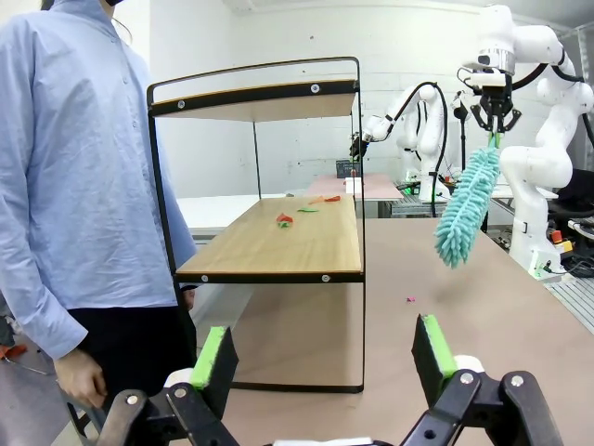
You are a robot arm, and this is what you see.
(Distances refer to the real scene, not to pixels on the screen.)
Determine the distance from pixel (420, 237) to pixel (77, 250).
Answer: 822 mm.
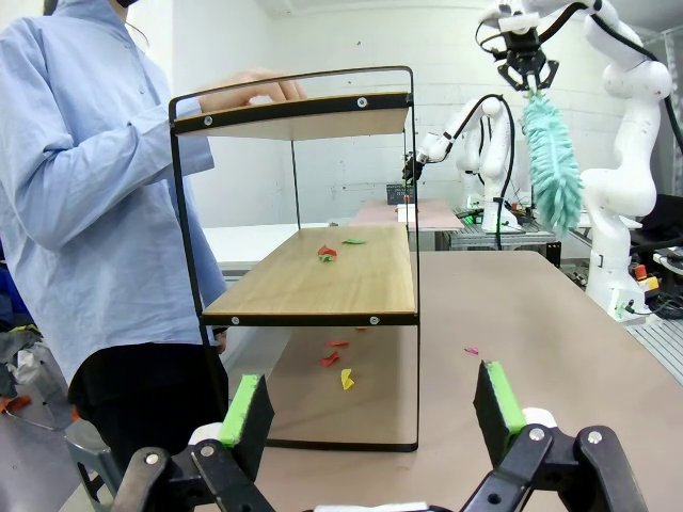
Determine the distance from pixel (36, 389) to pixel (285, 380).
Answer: 1931 mm.
